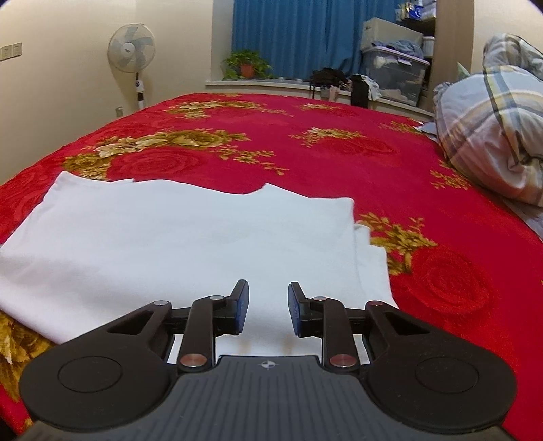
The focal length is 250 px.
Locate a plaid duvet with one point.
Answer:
[492, 115]

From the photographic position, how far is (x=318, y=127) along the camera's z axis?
833 millimetres

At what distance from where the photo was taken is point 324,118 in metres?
0.996

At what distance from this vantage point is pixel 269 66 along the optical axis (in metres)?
2.047

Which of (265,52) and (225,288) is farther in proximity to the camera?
(265,52)

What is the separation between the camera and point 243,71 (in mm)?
2032

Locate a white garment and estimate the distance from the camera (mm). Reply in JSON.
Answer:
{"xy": [183, 234], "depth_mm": 254}

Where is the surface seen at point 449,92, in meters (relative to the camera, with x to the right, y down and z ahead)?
(0.662, -0.493, 0.657)

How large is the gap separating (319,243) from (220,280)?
10.9cm

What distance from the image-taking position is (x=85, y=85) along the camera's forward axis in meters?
1.311

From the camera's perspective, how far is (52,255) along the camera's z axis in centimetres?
19.2

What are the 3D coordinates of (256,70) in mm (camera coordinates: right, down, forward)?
(-110, -1459, 2049)

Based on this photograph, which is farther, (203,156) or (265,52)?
(265,52)

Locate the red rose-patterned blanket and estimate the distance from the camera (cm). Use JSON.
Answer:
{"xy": [339, 149], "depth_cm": 63.6}

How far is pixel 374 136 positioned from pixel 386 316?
35.35 inches

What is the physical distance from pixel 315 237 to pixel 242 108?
94.0cm

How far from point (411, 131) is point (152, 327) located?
1.331m

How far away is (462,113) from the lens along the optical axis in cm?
56.0

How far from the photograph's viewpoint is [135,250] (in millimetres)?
215

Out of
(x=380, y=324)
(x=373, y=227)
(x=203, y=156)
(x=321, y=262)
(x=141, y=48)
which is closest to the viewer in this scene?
(x=380, y=324)
